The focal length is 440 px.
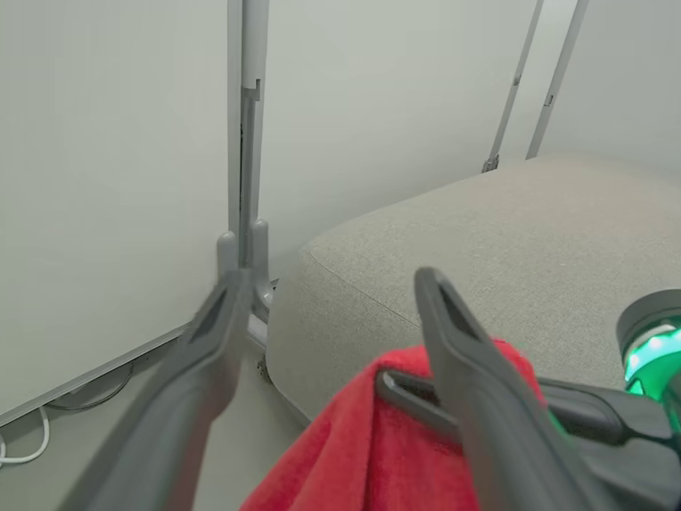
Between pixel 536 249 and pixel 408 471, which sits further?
pixel 536 249

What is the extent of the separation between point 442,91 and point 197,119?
700mm

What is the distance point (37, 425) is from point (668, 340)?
83.0 cm

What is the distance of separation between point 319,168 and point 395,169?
0.936 ft

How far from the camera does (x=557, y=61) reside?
132.5 cm

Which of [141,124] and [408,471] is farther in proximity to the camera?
[141,124]

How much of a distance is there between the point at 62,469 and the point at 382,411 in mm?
701

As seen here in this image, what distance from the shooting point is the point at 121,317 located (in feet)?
2.279

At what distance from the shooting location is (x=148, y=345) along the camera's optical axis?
2.492ft

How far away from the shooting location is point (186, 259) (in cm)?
74.9

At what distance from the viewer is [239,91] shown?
0.688m

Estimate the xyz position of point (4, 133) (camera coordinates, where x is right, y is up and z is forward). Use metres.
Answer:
(-0.373, 0.135, 0.473)

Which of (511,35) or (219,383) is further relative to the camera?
(511,35)

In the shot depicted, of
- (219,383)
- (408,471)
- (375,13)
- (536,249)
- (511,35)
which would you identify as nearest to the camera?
(219,383)

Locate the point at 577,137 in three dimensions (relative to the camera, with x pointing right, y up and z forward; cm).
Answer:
(74.4, 37.1, 134.5)

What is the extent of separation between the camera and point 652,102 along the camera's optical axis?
3.819ft

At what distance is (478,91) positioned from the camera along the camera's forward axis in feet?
4.083

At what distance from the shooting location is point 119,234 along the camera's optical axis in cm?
63.3

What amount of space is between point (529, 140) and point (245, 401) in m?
1.268

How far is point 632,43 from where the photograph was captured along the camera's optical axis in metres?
1.155

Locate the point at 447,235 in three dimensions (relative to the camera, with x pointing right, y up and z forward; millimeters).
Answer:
(146, 27, 596)

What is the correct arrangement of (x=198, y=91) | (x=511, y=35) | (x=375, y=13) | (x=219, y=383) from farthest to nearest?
(x=511, y=35) → (x=375, y=13) → (x=198, y=91) → (x=219, y=383)

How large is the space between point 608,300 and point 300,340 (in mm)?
375
